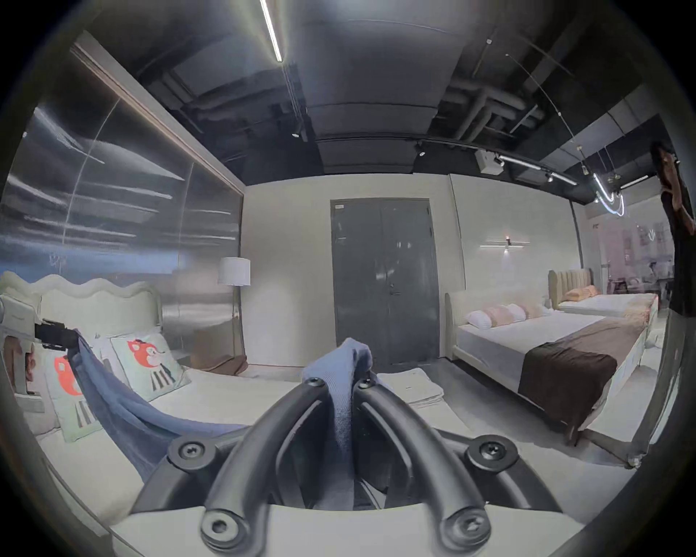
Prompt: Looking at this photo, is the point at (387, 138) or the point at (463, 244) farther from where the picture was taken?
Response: point at (463, 244)

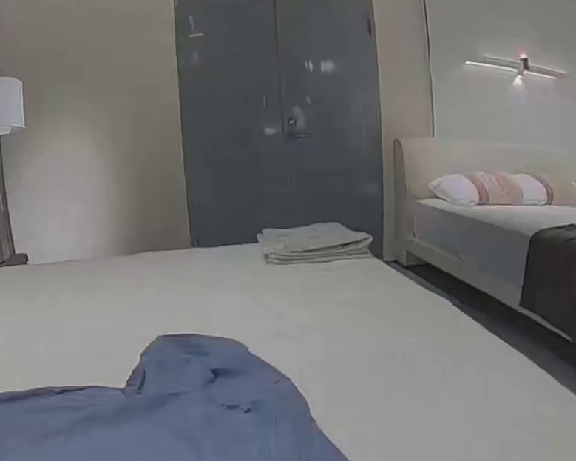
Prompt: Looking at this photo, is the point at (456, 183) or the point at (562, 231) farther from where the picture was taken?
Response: point at (456, 183)

